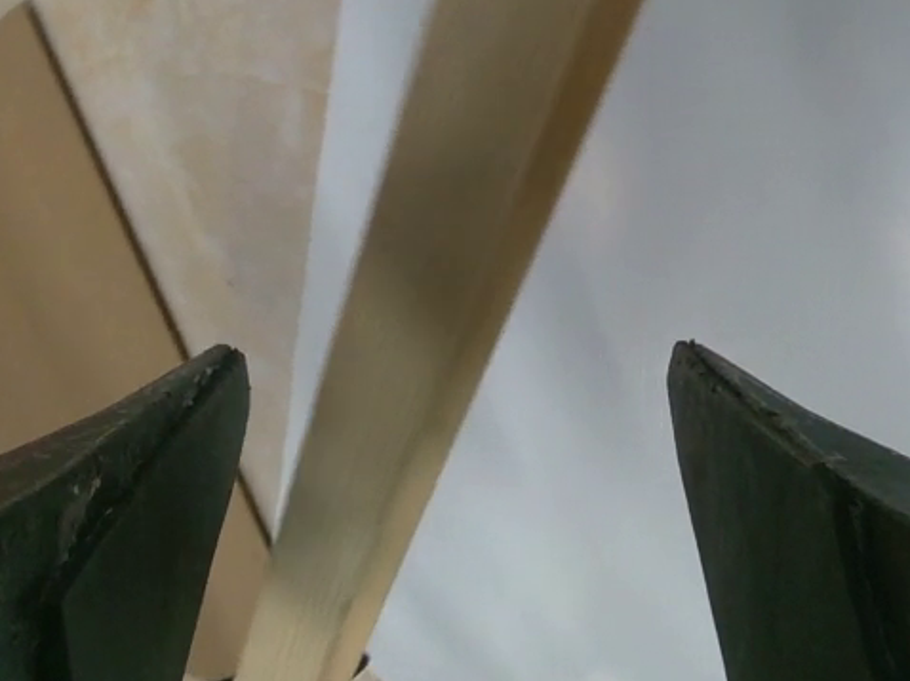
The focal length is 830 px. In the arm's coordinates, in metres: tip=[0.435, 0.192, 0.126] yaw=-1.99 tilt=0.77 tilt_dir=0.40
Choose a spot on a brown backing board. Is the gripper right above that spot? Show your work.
Brown backing board: at (18, 259)
Going straight down, the gripper lands at: (458, 358)
Offset right in the image ~ -0.382 m
Offset up in the image ~ -0.107 m (measured in the arm's xy plane; from this camera angle, the point appears above the landing spot)
Image right, in the arm's axes = (cos(yaw), sin(yaw)) = (cos(-1.99), sin(-1.99)) = (-0.407, -0.913)
Image up, in the arm's axes = (-sin(yaw), cos(yaw)) = (0.913, -0.407)
Move = offset right * image right + offset up * image up = -0.382 * (-0.407, -0.913) + (-0.107) * (0.913, -0.407) = (0.058, 0.392) m
New position = tip + move = (0.435, 0.192) + (0.058, 0.392) = (0.493, 0.584) m
Length of the move = sqrt(0.058**2 + 0.392**2) = 0.396 m
Lined up (within 0.02 m)? 0.396 >= 0.02, so no
